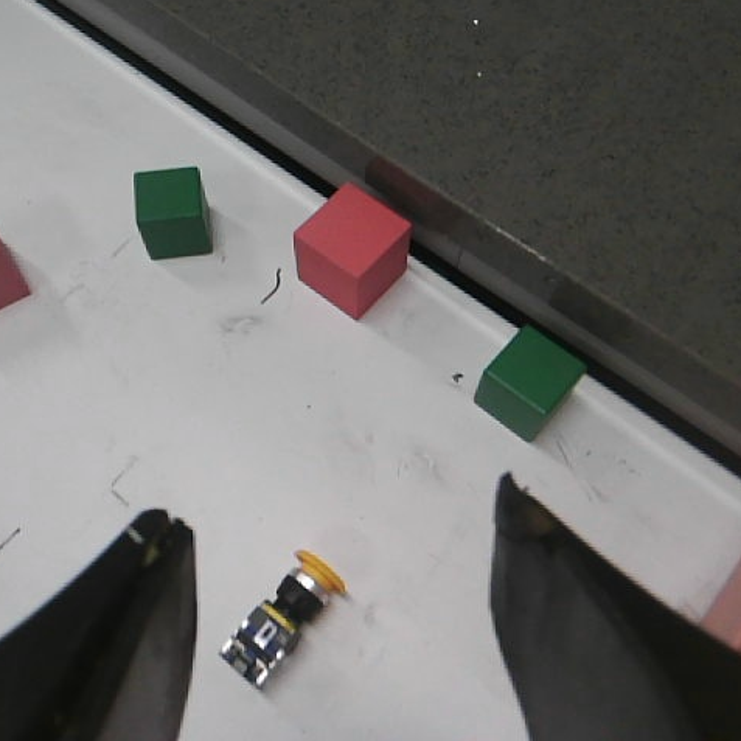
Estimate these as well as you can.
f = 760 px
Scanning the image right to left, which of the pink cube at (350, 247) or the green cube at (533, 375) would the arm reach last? the pink cube
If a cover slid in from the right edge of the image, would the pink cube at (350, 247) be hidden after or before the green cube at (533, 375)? after
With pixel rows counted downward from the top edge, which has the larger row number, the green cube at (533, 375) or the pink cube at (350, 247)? the green cube
